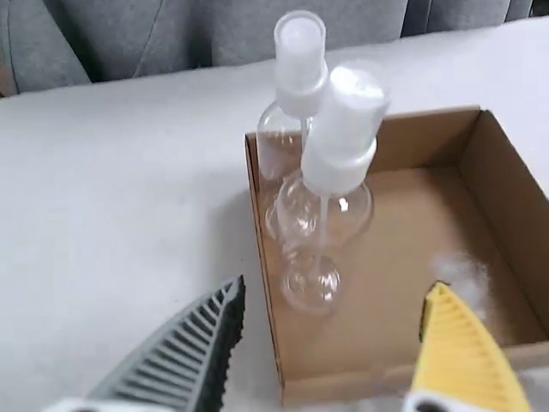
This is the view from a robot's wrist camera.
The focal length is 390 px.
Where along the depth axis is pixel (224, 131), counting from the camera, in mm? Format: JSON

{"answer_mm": 331}

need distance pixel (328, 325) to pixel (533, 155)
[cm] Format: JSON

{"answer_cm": 21.4}

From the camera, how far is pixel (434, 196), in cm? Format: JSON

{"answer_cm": 28.9}

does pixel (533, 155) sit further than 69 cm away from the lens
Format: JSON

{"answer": false}

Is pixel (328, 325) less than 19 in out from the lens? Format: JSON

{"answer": true}

